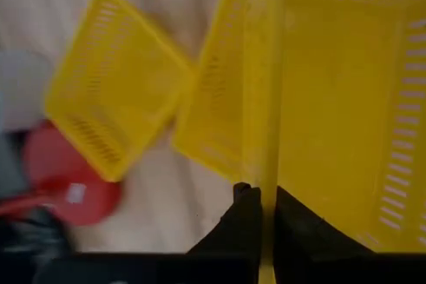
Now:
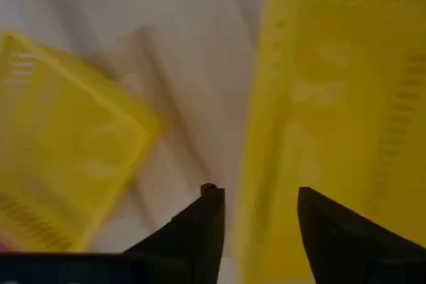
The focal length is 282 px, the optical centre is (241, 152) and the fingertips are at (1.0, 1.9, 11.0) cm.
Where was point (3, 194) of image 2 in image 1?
[76, 114]
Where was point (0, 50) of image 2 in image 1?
out of view
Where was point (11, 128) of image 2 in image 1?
[90, 62]
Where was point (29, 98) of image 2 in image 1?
[106, 40]
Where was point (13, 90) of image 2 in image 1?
[98, 32]
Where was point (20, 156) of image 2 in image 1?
[91, 87]
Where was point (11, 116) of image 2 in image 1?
[91, 53]
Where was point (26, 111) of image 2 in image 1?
[102, 50]
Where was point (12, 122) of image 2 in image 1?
[91, 58]
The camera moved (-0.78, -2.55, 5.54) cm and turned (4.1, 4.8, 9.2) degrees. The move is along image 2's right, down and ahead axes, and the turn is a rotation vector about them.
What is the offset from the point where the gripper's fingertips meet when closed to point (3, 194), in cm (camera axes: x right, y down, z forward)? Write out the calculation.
Match in image 1: (76, 114)
Lens distortion: small
With the camera's turn undone = (76, 114) rotated by (-4.1, -4.8, -9.2) degrees = (41, 163)
Shift in x = 41 − 3 = 38 px
Pixels from centre = 41 − 241 = -200 px
Depth = (focal length × move right − pixels from centre × move ahead) ÷ shift = (282 × (-0.78) − (-200) × 5.54) ÷ 38 = (-219.96 − (-1108)) ÷ 38 = 888.04 ÷ 38 = 23.4 cm
Right of the camera ≈ -20.1 cm
Down from the camera ≈ 3.5 cm
From the fingertips = (right, down, depth) − fingertips = (-20.1, 3.5, 23.4) − (1.0, 1.9, 11.0) = (-21.1, 1.6, 12.4) cm
Would the fingertips close on that exact spot? no
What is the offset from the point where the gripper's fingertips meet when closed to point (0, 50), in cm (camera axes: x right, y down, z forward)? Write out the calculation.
Match in image 1: out of view, so can't triangulate
Depth ≈ 17.4 cm
Right of the camera ≈ -15.1 cm
Down from the camera ≈ -6.4 cm
From the fingertips = (right, down, depth) − fingertips = (-15.1, -6.4, 17.4) − (1.0, 1.9, 11.0) = (-16.1, -8.3, 6.4) cm
Would the fingertips close on that exact spot? no
